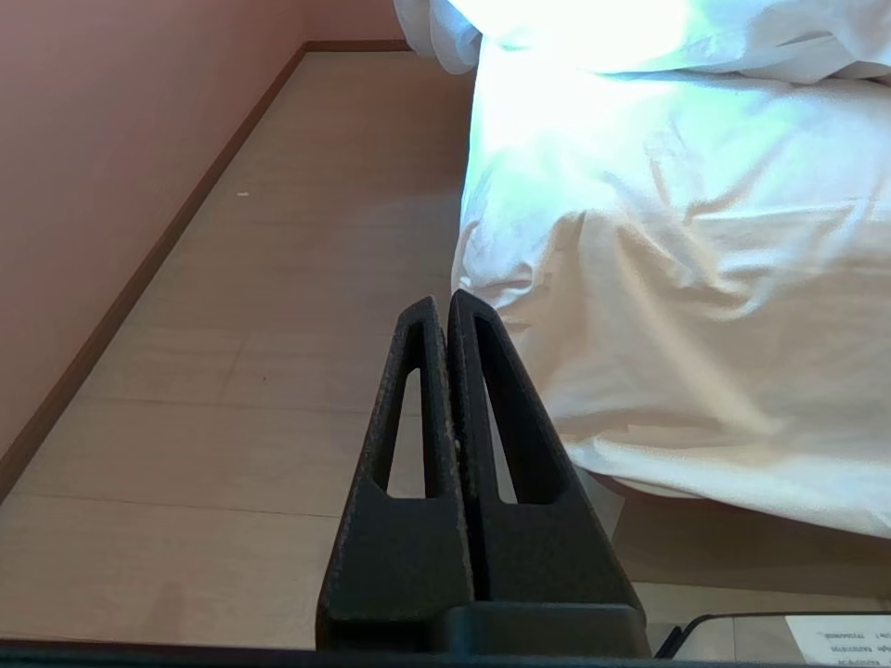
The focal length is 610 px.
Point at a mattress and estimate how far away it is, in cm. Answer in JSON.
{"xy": [721, 247], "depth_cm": 42.2}
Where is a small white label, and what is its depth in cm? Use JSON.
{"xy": [841, 638], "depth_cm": 49.3}
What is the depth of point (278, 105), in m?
2.021
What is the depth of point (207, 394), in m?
1.030
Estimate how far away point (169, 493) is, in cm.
88.3
